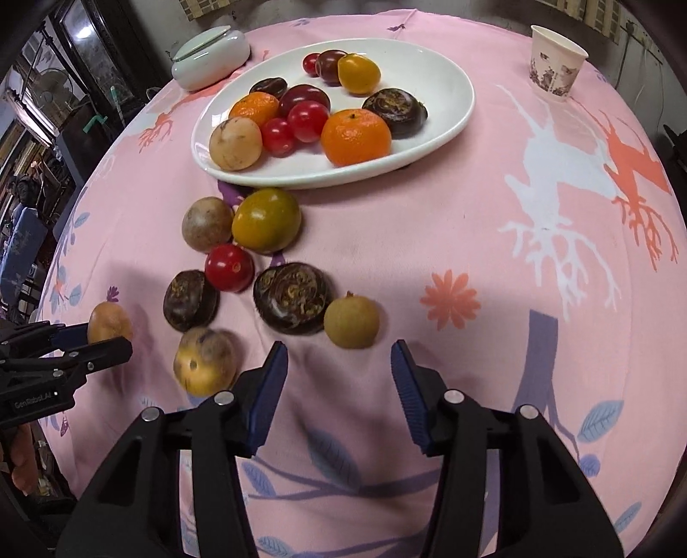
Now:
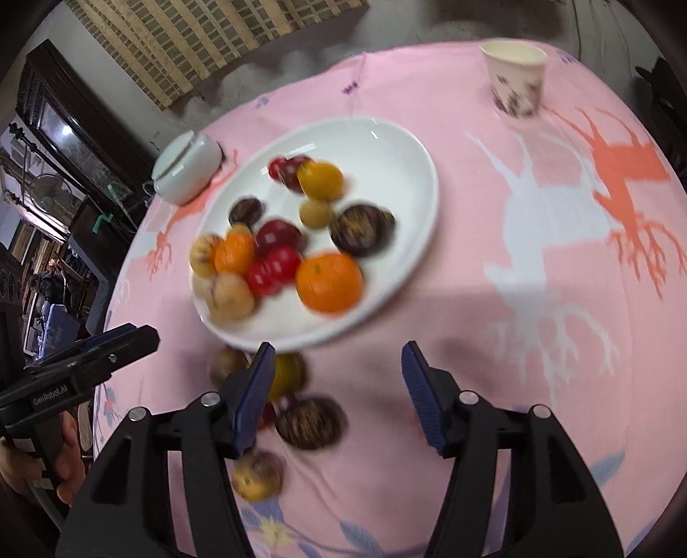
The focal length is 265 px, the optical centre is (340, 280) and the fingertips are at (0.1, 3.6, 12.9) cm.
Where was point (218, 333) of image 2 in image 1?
[212, 171]
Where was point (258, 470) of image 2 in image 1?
[208, 347]
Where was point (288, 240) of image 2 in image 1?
[319, 100]
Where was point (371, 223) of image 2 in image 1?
[407, 103]
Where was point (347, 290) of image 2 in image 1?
[377, 142]
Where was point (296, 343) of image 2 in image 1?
[306, 178]
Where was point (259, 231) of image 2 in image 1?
[285, 94]
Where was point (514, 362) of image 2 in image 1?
[530, 262]
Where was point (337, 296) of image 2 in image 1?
[366, 145]
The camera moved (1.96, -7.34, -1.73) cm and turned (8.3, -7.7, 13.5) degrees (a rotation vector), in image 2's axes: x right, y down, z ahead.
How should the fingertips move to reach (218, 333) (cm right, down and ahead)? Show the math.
In image 1: (212, 171)
Lens distortion: too large to triangulate
Estimated depth ~ 19.2 cm
Right of the camera ~ -9.7 cm
Down from the camera ~ 4.2 cm
Offset = (right, down, depth) - fingertips = (-9.7, 4.2, 19.2) - (0.1, 3.6, 12.9) = (-9.8, 0.6, 6.3) cm
Between the fingers? no
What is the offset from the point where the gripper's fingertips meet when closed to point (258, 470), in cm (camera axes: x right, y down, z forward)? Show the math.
In image 1: (208, 347)
Lens distortion: too large to triangulate
Estimated depth ~ 14.8 cm
Right of the camera ~ -5.9 cm
Down from the camera ~ 13.7 cm
Offset = (right, down, depth) - fingertips = (-5.9, 13.7, 14.8) - (0.1, 3.6, 12.9) = (-6.0, 10.1, 1.9) cm
Between the fingers? no
